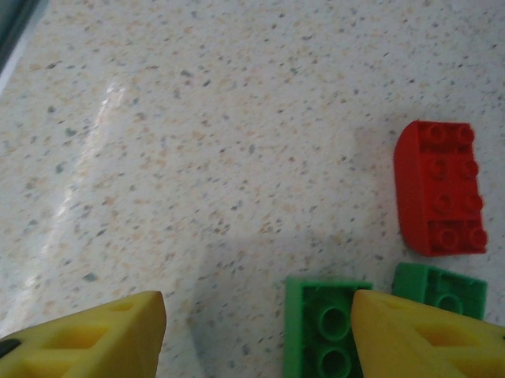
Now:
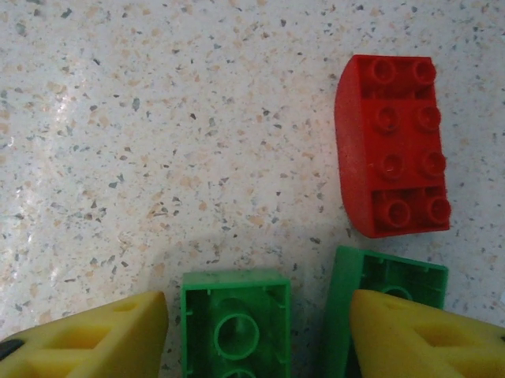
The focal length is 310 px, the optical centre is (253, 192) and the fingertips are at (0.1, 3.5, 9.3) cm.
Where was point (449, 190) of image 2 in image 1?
[483, 223]
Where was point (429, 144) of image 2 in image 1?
[470, 188]
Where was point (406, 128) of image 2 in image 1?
[453, 176]
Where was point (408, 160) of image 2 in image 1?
[455, 199]
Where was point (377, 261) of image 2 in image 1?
[437, 274]
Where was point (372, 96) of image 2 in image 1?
[427, 151]
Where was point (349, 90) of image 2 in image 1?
[409, 146]
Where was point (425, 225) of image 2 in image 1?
[468, 249]
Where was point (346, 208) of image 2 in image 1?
[402, 233]
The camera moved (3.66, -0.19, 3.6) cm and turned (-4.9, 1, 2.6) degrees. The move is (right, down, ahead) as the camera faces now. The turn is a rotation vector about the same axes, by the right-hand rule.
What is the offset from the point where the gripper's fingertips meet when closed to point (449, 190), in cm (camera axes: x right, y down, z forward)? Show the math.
In image 1: (483, 223)
Lens distortion: small
With the camera's turn undone = (483, 223) rotated by (4.9, -1, -2.6) degrees = (475, 186)
Shift in x = 475 - 449 = 26 px
Pixels from centre = 475 - 253 = 222 px
Depth = (focal length * move right - pixels from centre * move ahead) / shift = (310 * 3.66 - 222 * 3.6) / 26 = (1134.6 - 799.2) / 26 = 335.4 / 26 = 12.9 cm
Right of the camera = (x - centre x) * depth / focal length = (449 - 253) * 12.9 / 310 = 8.2 cm
Down from the camera = (y - centre y) * depth / focal length = (190 - 192) * 12.9 / 310 = -0.1 cm
Offset = (right, down, depth) - fingertips = (8.2, -0.1, 12.9) - (0.1, 3.5, 9.3) = (8.1, -3.6, 3.6) cm
If I closed now, would that point be between the fingertips? no
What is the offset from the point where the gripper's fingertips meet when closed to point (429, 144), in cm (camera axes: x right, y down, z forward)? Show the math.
In image 1: (470, 188)
Lens distortion: small
With the camera's turn undone = (470, 188) rotated by (4.9, -1, -2.6) degrees = (462, 152)
Shift in x = 462 - 429 = 33 px
Pixels from centre = 462 - 253 = 209 px
Depth = (focal length * move right - pixels from centre * move ahead) / shift = (310 * 3.66 - 209 * 3.6) / 33 = (1134.6 - 752.4) / 33 = 382.2 / 33 = 11.6 cm
Right of the camera = (x - centre x) * depth / focal length = (429 - 253) * 11.6 / 310 = 6.6 cm
Down from the camera = (y - centre y) * depth / focal length = (144 - 192) * 11.6 / 310 = -1.8 cm
Offset = (right, down, depth) - fingertips = (6.6, -1.8, 11.6) - (0.1, 3.5, 9.3) = (6.5, -5.3, 2.3) cm
If I closed now, would that point be between the fingertips? no
